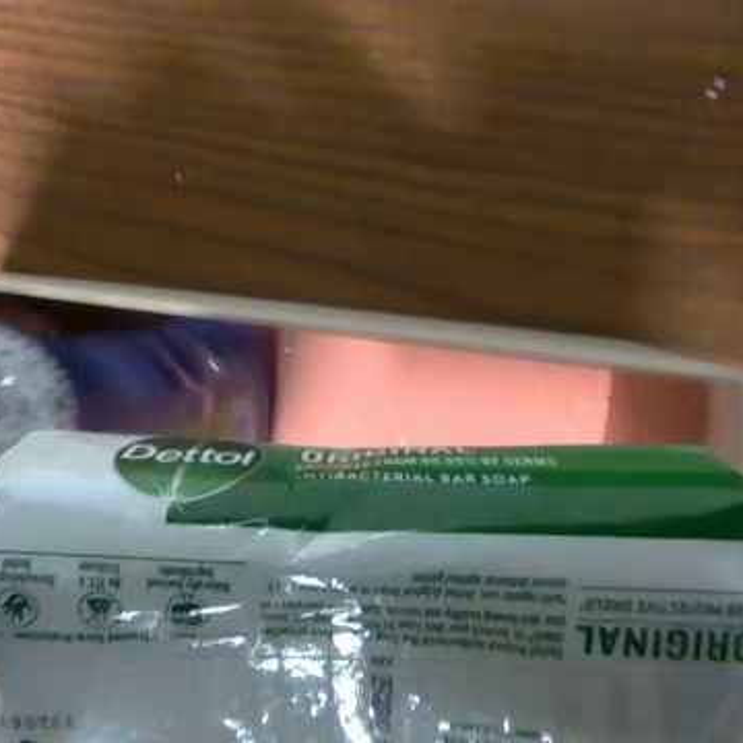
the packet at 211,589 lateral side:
Left.
